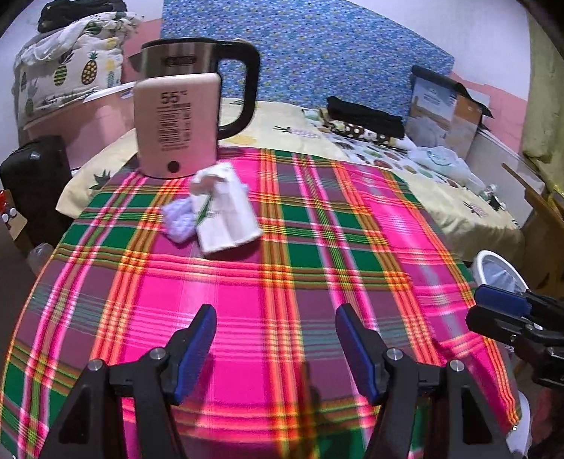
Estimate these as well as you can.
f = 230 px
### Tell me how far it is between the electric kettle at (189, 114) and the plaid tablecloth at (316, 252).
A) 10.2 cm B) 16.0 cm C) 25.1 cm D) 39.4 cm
C) 25.1 cm

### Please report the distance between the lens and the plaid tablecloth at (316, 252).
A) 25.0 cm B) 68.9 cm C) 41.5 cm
A) 25.0 cm

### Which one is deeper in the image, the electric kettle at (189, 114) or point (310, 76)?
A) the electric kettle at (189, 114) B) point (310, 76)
B) point (310, 76)

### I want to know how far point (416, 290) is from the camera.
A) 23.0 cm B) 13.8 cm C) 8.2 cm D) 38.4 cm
A) 23.0 cm

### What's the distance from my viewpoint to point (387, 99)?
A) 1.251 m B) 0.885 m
A) 1.251 m

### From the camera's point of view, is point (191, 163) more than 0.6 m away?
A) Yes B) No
B) No

